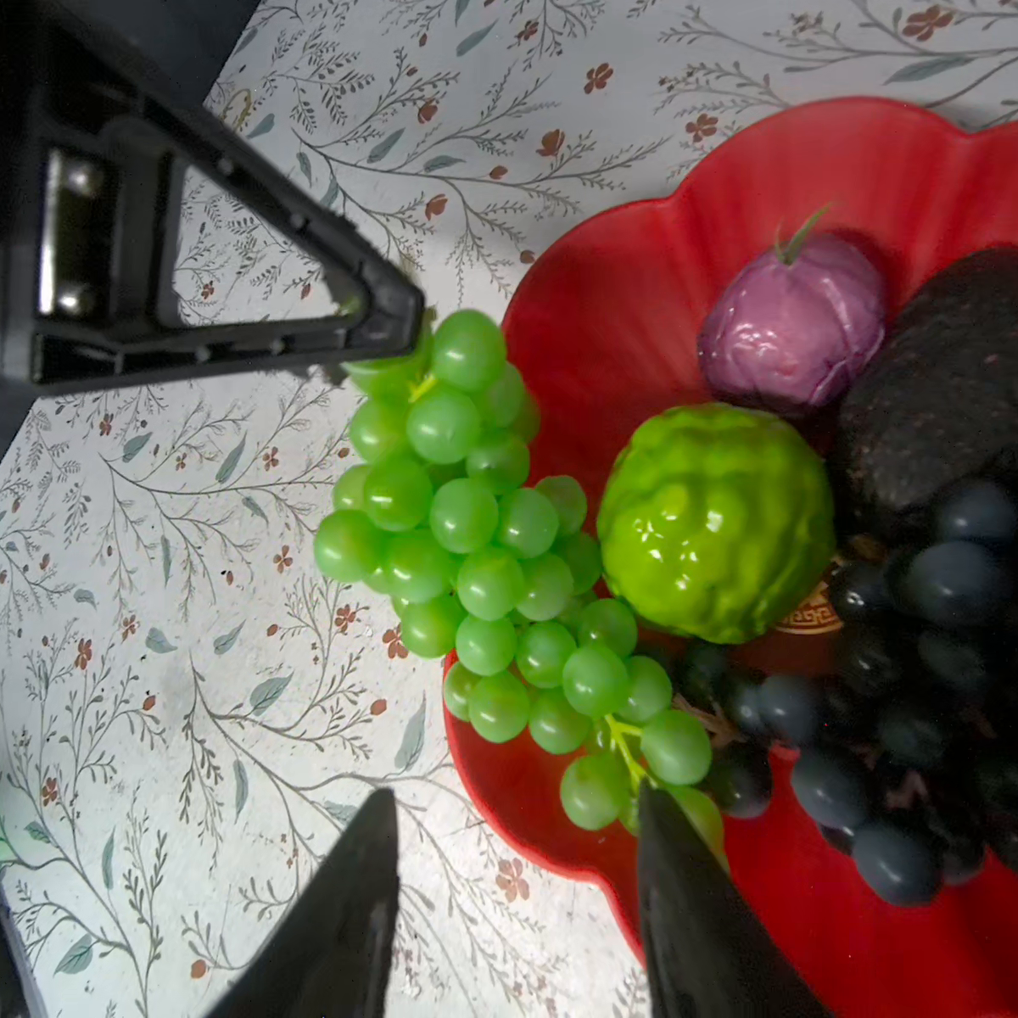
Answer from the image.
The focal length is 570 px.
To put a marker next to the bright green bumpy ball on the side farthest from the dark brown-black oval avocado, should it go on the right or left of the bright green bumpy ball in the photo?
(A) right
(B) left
(B) left
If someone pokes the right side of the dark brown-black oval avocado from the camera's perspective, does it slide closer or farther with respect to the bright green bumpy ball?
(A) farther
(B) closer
(B) closer
